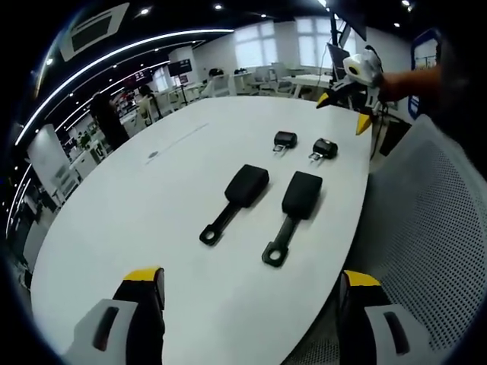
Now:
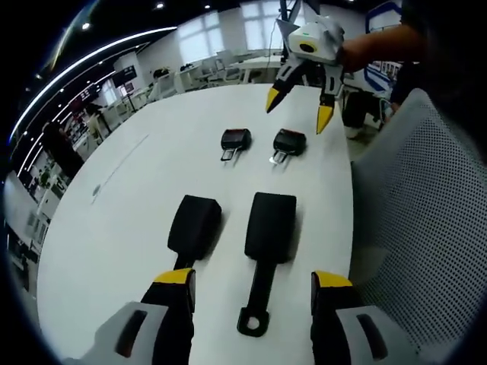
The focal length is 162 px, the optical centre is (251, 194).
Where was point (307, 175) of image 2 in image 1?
[333, 172]
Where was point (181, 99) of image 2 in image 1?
[238, 101]
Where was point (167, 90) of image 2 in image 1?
[221, 89]
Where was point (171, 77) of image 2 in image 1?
[226, 78]
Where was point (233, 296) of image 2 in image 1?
[264, 237]
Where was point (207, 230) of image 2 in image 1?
[257, 189]
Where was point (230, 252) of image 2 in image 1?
[269, 208]
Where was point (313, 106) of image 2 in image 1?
[349, 126]
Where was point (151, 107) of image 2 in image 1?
[209, 102]
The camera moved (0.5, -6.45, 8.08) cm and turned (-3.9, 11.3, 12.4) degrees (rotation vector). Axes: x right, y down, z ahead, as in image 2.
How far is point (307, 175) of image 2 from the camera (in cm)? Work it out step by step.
Match in image 1: (333, 172)
Lens distortion: too large to triangulate
Depth by eye ≈ 23.4 cm
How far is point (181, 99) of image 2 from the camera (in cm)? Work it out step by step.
Match in image 1: (238, 101)
Lens distortion: too large to triangulate
Depth by eye ≈ 58.9 cm
